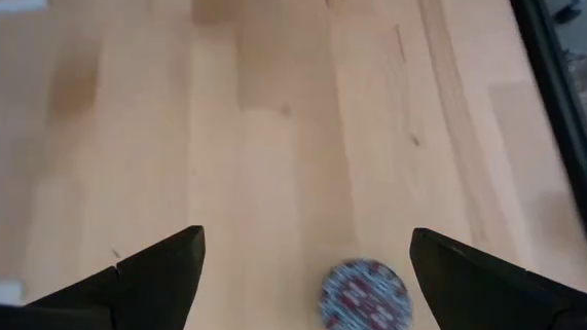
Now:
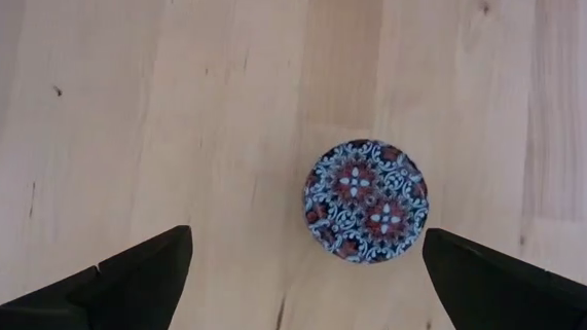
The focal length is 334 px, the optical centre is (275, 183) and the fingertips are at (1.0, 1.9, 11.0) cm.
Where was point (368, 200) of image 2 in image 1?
[367, 306]
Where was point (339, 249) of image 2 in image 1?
out of view
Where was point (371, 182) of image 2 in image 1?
[367, 292]
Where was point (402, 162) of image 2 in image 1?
[385, 273]
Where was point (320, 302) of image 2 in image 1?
out of view
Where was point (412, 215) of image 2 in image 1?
[401, 311]
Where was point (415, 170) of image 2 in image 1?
[395, 276]
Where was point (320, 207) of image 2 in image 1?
[333, 315]
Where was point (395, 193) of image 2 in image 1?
[385, 297]
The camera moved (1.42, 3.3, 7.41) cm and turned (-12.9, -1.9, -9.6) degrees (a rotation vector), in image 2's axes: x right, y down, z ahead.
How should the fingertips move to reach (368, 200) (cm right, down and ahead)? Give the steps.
In image 1: (367, 306)
Lens distortion: small
Without the rotation = (367, 306) rotated by (12.9, 1.9, 9.6) degrees = (359, 240)
Parallax in y = 240 − 200 = 40 px
Pixels from centre = 240 − 183 = 57 px
Depth = (focal length × move down − pixels from centre × move ahead) ÷ parallax = (334 × 3.3 − 57 × 7.41) ÷ 40 = (1102.2 − 422.37) ÷ 40 = 679.83 ÷ 40 = 17.0 cm
Right of the camera = (x − centre x) × depth ÷ focal length = (368 − 275) × 17.0 ÷ 334 = 4.7 cm
Down from the camera = (y − centre y) × depth ÷ focal length = (200 − 183) × 17.0 ÷ 334 = 0.9 cm
From the fingertips = (right, down, depth) − fingertips = (4.7, 0.9, 17.0) − (1.0, 1.9, 11.0) = (3.7, -1.0, 6.0) cm
Between the fingers? no
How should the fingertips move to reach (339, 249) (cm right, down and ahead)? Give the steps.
In image 1: out of view, so can't triangulate
Depth by eye ≈ 16.5 cm
Right of the camera = (x − centre x) × depth ÷ focal length = (339 − 275) × 16.5 ÷ 334 = 3.2 cm
Down from the camera = (y − centre y) × depth ÷ focal length = (249 − 183) × 16.5 ÷ 334 = 3.3 cm
From the fingertips = (right, down, depth) − fingertips = (3.2, 3.3, 16.5) − (1.0, 1.9, 11.0) = (2.2, 1.4, 5.5) cm
Between the fingers? no
